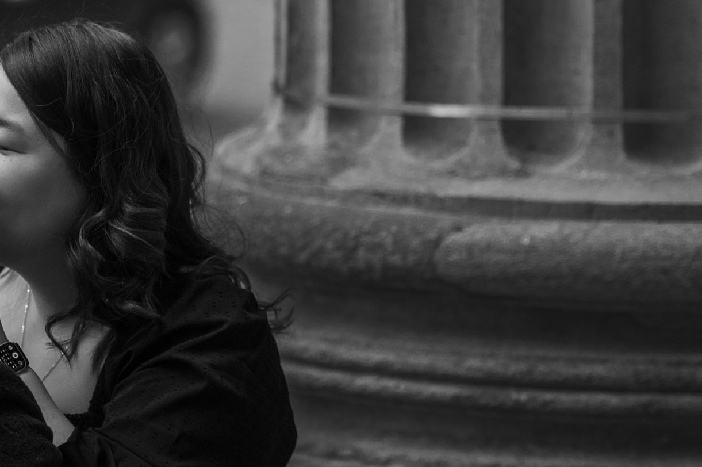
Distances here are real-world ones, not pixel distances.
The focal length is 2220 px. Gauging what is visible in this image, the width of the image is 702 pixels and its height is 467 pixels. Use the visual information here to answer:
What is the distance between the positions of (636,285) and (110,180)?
3.72ft

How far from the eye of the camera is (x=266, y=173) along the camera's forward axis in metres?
3.94

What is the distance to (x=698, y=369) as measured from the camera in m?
3.55

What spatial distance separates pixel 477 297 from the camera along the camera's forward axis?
142 inches

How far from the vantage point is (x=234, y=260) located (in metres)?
2.76

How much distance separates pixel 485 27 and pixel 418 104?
7.4 inches

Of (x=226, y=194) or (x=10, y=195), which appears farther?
(x=226, y=194)

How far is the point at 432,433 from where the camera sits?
370 cm

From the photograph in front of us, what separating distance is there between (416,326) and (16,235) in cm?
119

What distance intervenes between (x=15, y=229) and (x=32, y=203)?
0.04 meters

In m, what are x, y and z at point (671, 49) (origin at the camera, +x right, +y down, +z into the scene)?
(0.53, -0.30, 3.65)

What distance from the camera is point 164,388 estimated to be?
252 centimetres

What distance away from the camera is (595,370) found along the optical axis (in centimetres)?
356

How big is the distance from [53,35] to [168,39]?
39.6ft

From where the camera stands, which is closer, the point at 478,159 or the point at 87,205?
the point at 87,205

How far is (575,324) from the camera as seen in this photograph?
360 centimetres

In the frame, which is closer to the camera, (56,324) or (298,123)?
(56,324)

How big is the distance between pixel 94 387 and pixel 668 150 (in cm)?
134

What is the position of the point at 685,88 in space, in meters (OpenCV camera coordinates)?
(0.55, -0.24, 3.65)

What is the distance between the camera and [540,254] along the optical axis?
3.52 metres

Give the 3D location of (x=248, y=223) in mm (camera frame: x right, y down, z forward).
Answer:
(-179, -18, 3863)
